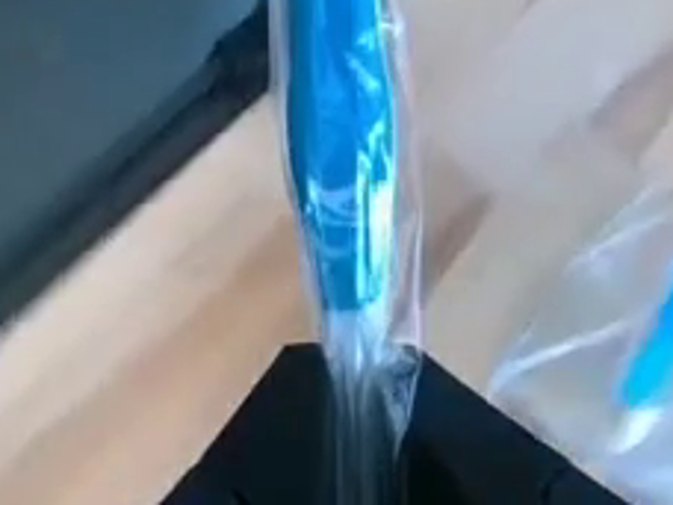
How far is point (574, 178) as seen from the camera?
1.327 feet

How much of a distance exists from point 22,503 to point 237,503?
0.712 ft

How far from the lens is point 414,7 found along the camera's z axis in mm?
395

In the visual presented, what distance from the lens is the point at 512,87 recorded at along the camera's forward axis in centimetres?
40.6

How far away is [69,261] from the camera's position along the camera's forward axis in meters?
0.292

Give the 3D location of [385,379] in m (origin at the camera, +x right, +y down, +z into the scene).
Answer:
(0.005, 0.012, 0.094)

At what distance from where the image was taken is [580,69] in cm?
42.7

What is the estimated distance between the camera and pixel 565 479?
74 millimetres

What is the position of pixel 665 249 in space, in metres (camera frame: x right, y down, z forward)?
(0.139, -0.002, 0.415)

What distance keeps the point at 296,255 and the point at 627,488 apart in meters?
0.153

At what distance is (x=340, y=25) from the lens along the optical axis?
89 millimetres

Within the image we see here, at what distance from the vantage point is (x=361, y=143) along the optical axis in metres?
0.092

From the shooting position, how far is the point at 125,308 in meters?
0.295

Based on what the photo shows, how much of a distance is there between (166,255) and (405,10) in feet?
0.510

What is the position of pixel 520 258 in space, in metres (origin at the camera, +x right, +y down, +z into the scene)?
(0.071, 0.002, 0.378)

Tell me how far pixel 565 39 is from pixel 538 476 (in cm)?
38.3

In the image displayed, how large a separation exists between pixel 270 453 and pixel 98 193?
0.798 feet
